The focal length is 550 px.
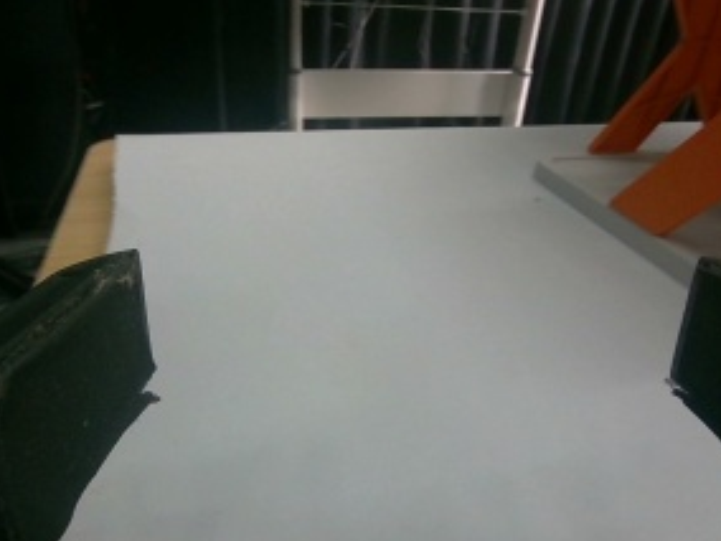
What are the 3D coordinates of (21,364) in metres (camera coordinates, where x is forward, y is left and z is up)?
(0.061, 0.038, -0.010)

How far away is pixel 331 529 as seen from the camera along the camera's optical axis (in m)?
0.144

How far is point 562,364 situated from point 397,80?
153.2 cm

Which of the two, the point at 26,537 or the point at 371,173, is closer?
the point at 26,537

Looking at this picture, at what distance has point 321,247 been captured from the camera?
269mm

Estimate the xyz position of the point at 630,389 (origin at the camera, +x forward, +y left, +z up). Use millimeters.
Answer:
(196, -96, -42)

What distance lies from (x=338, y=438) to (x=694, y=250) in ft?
0.661

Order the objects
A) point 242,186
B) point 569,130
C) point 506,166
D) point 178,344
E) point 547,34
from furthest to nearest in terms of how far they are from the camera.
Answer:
point 547,34 → point 569,130 → point 506,166 → point 242,186 → point 178,344

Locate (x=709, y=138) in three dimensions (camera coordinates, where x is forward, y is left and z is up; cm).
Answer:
(23.6, -15.2, 5.7)

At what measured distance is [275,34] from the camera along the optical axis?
4.589ft

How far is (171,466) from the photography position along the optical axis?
6.20 inches

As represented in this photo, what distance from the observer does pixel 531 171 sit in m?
0.378

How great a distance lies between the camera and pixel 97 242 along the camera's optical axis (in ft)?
0.964

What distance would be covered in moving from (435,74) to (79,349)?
1690mm

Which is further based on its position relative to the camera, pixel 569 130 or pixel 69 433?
pixel 569 130

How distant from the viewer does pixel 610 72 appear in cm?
171.5

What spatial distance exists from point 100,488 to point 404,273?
0.150m

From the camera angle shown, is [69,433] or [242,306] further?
[242,306]

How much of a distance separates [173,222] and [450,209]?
0.152 metres

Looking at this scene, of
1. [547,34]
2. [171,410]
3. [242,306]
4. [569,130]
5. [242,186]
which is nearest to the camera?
[171,410]

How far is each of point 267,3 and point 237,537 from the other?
1.436 m

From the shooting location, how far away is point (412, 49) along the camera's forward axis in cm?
154.7

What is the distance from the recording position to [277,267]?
25.0cm
